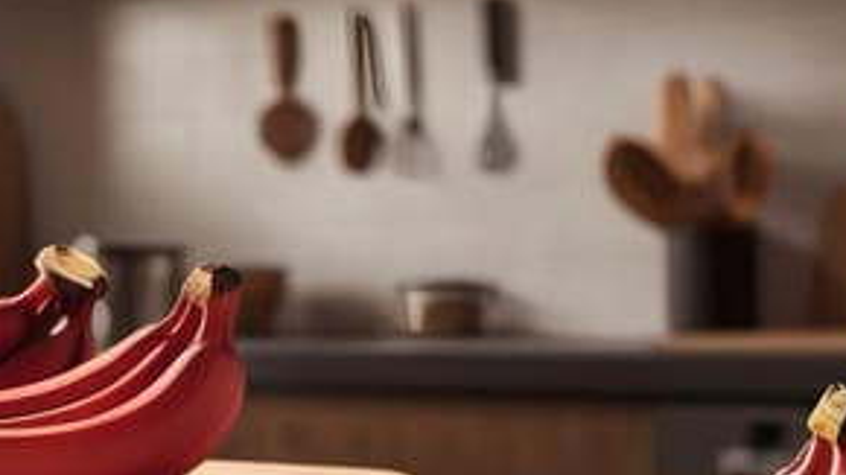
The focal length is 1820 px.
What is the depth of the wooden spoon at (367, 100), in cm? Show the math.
Edge pixels: (369, 16), (355, 173)
True size across the view ≈ 29.5 cm
Size in the image = sqrt((369 - 355)^2 + (173 - 16)^2) = 158 px
Depth = focal length * true size / size in the image = 1820 * 29.5 / 158 = 339.8 cm
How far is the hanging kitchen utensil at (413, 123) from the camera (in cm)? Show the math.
Edge pixels: (401, 2), (424, 178)
True size across the view ≈ 32.8 cm
Size in the image = sqrt((424 - 401)^2 + (178 - 2)^2) = 177 px
Depth = focal length * true size / size in the image = 1820 * 32.8 / 177 = 337.3 cm
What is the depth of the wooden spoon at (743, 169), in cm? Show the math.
Edge pixels: (748, 128), (743, 222)
True size across the view ≈ 15.3 cm
Size in the image = sqrt((748 - 743)^2 + (222 - 128)^2) = 94 px
Depth = focal length * true size / size in the image = 1820 * 15.3 / 94 = 296.2 cm
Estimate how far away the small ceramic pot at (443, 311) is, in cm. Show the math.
Edge pixels: (400, 295), (497, 295)
True size across the view ≈ 16.5 cm
Size in the image = 497 - 400 = 97 px
Depth = focal length * true size / size in the image = 1820 * 16.5 / 97 = 309.6 cm
